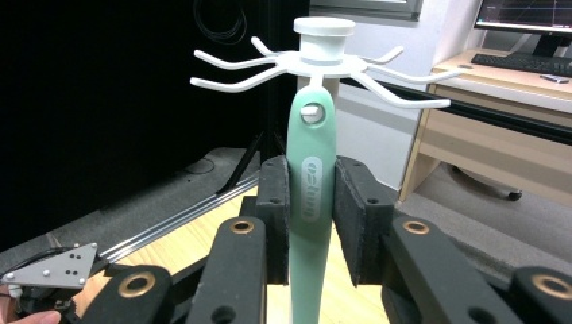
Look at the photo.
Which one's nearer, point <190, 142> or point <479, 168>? Point <479, 168>.
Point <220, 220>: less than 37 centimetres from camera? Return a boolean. False
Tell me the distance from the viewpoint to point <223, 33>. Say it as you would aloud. One hundred fifty centimetres.
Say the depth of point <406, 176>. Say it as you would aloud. One hundred fifty-six centimetres.
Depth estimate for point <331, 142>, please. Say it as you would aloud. Ten centimetres.
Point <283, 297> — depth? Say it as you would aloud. Forty-eight centimetres.
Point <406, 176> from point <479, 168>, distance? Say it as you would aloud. Thirty-four centimetres.
